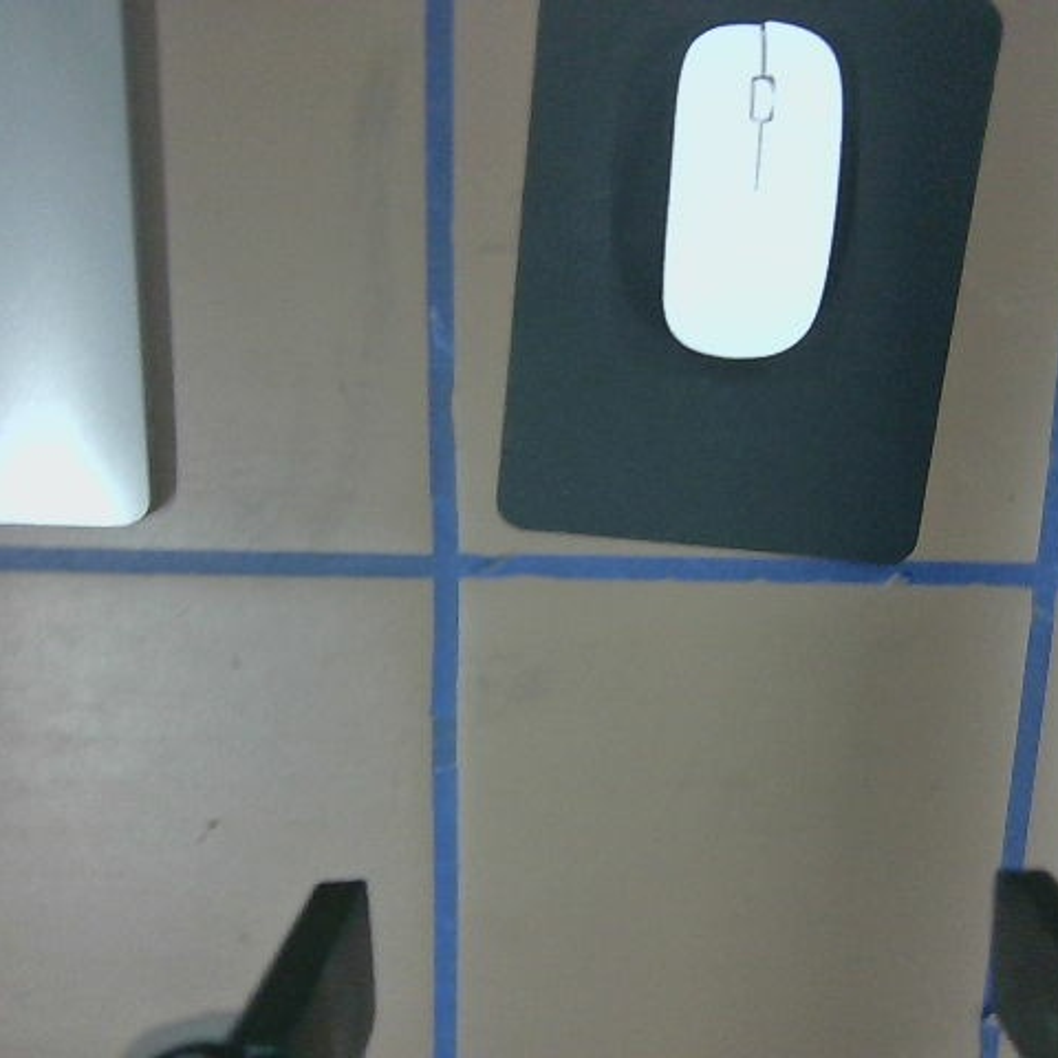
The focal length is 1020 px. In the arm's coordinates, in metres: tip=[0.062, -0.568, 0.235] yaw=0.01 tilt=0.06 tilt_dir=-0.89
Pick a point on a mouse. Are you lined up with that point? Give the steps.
Mouse: at (759, 109)
Spot straight below the gripper: (610, 593)
Error right in the image ~ 0.051 m
Error up in the image ~ 0.174 m
Image right, in the arm's axes = (cos(yaw), sin(yaw)) = (cos(0.01), sin(0.01)) = (1.000, 0.010)
Image up, in the arm's axes = (-sin(yaw), cos(yaw)) = (-0.010, 1.000)
Move = error right * image right + error up * image up = 0.051 * (1.000, 0.010) + 0.174 * (-0.010, 1.000) = (0.049, 0.175) m
Goal = tip + move = (0.062, -0.568) + (0.049, 0.175) = (0.111, -0.393) m
Length of the move = sqrt(0.049**2 + 0.175**2) = 0.182 m
Lined up (within 0.02 m)? 0.182 >= 0.02, so no
